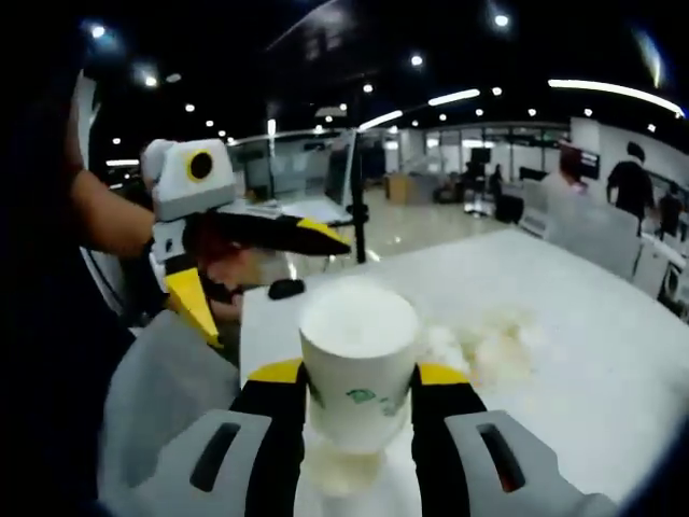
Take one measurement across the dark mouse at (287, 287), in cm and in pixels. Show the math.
Actual size ≈ 9.5 cm
Endpoints: (268, 292), (304, 283)
Size in pixels = sqrt((304 - 268)^2 + (292 - 283)^2) = 37 px
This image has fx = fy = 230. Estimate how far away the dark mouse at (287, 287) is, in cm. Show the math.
Distance from the camera = focal length * actual size / size in pixels = 230 * 9.5 / 37 = 59.1 cm
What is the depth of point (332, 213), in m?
0.670
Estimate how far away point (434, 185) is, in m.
5.128
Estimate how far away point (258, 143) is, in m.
5.032
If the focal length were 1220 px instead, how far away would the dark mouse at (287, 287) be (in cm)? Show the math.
Distance from the camera = focal length * actual size / size in pixels = 1220 * 9.5 / 37 = 313.2 cm
